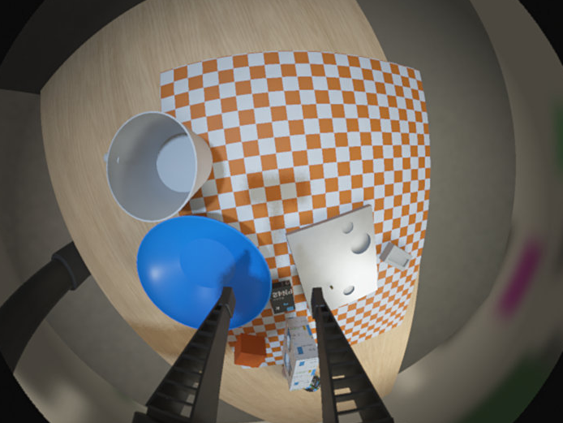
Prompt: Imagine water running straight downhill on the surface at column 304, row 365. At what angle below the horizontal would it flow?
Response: Approx. 0°.

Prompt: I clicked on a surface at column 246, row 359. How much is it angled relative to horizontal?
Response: Approx. 0°.

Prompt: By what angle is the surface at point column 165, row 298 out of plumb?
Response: Approx. 38°.

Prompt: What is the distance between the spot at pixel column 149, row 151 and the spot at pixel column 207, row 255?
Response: Approx. 0.157 metres.

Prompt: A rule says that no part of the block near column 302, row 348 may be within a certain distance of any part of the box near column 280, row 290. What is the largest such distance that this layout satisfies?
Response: Approx. 0.030 metres.

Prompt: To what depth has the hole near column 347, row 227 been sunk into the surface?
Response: Approx. 0.003 metres.

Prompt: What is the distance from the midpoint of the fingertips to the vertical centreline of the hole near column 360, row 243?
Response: Approx. 0.152 metres.

